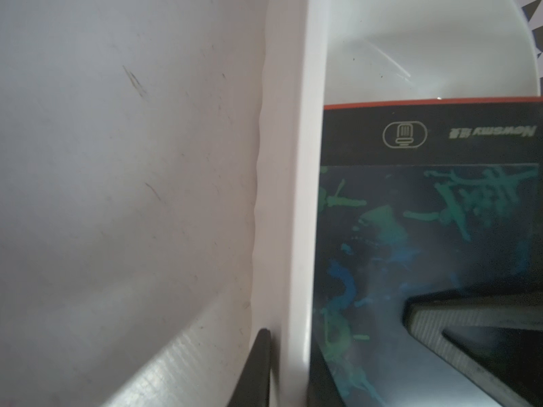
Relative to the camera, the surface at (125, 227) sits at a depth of 8.6 cm.
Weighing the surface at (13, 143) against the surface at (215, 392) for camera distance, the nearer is the surface at (13, 143).
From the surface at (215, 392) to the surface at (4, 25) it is 14.7 cm.
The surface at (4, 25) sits 6.9 cm from the camera.
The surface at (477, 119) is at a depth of 11.4 cm.
